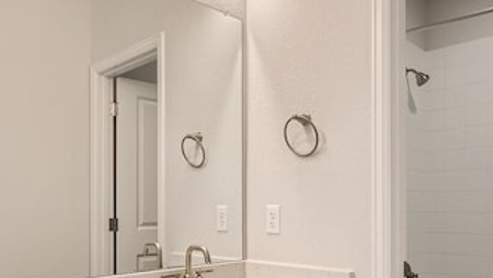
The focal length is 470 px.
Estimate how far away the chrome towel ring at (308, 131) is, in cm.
184.9
